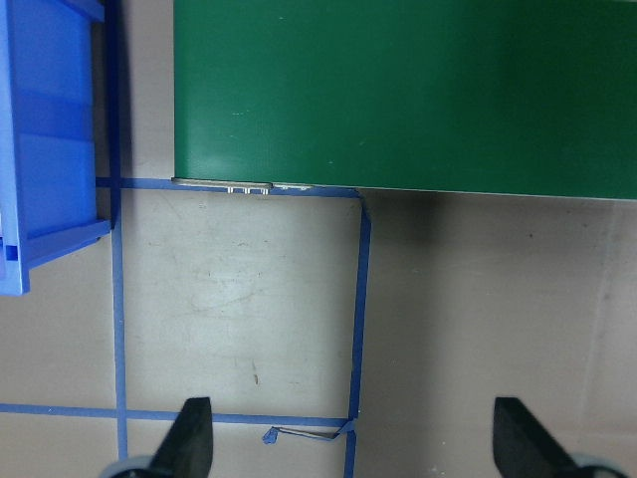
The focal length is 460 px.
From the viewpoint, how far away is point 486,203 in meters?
0.445

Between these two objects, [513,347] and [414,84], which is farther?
[513,347]

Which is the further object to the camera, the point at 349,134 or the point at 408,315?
the point at 408,315

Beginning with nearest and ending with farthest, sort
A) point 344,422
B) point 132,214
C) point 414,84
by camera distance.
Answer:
1. point 414,84
2. point 132,214
3. point 344,422

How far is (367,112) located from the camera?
36.3cm

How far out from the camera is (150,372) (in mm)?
472

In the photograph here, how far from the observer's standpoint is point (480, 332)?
1.532 feet

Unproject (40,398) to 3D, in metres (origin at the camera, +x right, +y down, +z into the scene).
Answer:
(-0.291, 0.164, 0.477)

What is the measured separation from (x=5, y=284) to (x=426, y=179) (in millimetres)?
313

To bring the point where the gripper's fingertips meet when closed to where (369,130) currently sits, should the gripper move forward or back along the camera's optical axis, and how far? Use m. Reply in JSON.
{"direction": "forward", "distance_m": 0.205}

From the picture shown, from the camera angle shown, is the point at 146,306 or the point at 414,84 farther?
the point at 146,306

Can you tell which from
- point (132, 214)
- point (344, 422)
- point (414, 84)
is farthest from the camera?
point (344, 422)

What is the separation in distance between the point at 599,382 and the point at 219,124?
0.454m

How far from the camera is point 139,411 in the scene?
48.0cm

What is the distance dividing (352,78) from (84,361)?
38.2 cm

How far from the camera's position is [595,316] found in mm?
465

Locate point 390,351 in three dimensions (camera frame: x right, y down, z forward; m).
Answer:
(0.071, 0.112, 0.470)

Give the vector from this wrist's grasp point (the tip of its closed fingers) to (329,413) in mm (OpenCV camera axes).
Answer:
(-3, 123, 321)

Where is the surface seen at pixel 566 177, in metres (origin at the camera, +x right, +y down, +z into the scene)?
(0.198, -0.051, 0.372)

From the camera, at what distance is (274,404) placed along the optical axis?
479mm

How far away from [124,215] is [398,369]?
312mm

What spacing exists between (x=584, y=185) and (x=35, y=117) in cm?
42.4

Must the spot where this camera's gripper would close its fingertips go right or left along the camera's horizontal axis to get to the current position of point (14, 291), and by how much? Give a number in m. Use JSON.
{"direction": "left", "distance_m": 0.219}

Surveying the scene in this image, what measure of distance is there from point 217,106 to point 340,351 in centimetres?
26.3

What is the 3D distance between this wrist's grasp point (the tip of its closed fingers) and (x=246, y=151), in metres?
0.254

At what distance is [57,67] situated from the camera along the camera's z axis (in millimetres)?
360

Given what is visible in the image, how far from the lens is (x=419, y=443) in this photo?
1.600 feet
